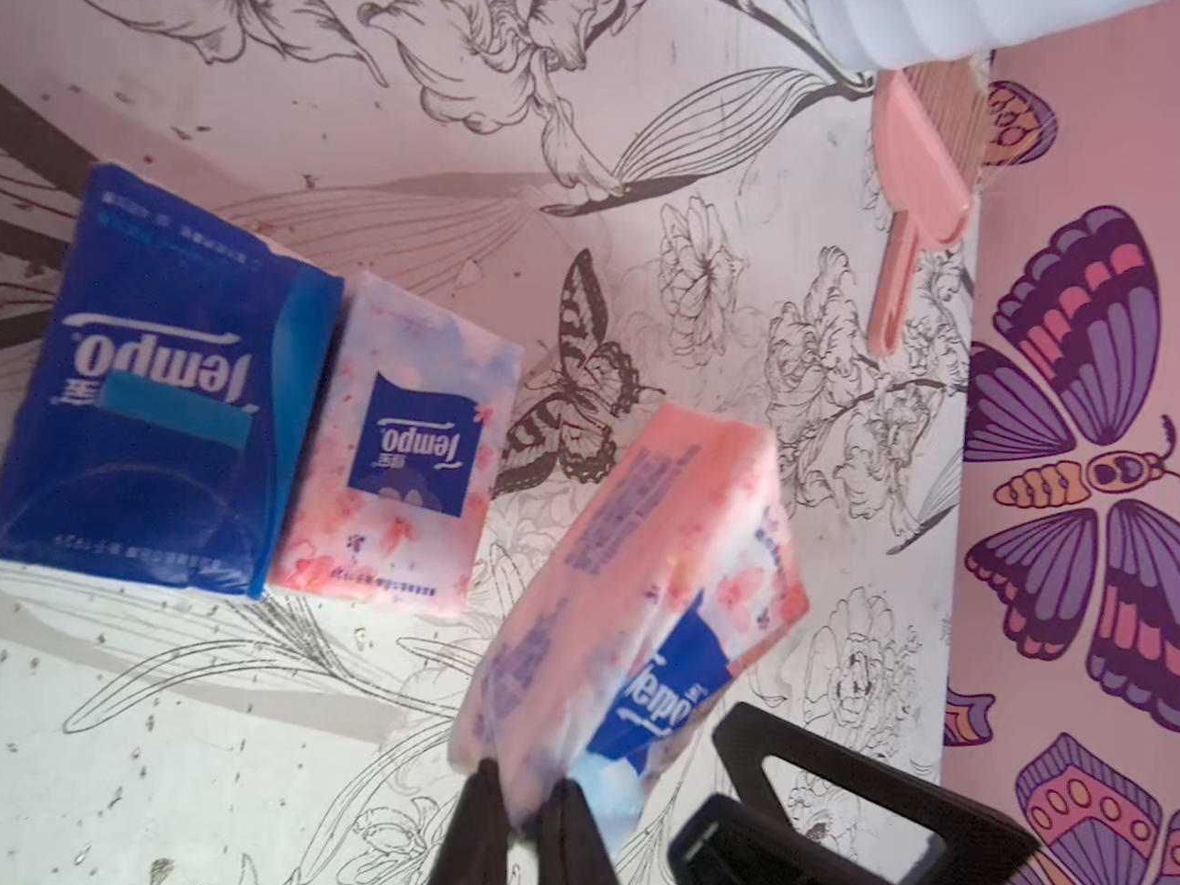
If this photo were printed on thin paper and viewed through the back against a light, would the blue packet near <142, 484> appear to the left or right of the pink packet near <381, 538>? right
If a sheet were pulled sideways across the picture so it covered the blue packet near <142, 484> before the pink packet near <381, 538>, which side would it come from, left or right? left
